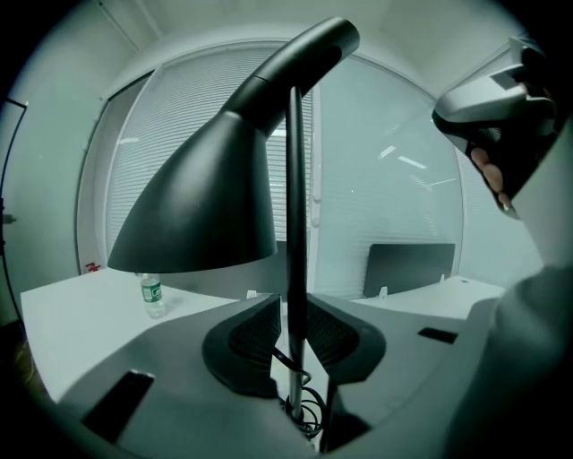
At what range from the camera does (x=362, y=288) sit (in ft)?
1.791

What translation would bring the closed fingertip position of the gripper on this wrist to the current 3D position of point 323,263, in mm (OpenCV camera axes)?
(137, 86, 421)

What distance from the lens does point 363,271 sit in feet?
1.788

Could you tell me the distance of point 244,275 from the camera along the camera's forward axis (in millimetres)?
483

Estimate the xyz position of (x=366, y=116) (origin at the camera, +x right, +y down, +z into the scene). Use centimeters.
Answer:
(41.4, -59.0, 52.9)

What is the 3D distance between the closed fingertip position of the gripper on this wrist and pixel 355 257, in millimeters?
522

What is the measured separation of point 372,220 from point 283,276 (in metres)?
0.454

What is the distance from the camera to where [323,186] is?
525 millimetres

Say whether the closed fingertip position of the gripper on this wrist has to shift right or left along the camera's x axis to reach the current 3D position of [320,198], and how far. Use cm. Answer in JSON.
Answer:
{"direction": "right", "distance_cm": 12.2}

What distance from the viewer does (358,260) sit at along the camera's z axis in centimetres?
54.2

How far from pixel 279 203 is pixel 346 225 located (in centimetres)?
29.1

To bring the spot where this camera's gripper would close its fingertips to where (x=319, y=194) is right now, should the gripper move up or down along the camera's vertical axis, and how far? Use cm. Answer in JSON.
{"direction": "up", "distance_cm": 18.9}

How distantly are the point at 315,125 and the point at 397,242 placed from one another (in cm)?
66.9

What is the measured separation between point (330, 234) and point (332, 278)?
0.187 m

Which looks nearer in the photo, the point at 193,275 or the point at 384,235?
the point at 193,275

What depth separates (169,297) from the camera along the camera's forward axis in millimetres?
413

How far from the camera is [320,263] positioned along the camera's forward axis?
20.88 inches

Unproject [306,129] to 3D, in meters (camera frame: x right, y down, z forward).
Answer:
(0.082, -0.439, 0.514)

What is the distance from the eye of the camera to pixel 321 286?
533mm

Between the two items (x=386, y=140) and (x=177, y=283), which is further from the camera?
(x=386, y=140)

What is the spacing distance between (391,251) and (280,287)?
0.496m

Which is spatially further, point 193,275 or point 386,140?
point 386,140

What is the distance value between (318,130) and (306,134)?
2.08 inches

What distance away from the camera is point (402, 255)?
50.4cm

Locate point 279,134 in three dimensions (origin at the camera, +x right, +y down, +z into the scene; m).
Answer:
(-0.035, -0.401, 0.506)
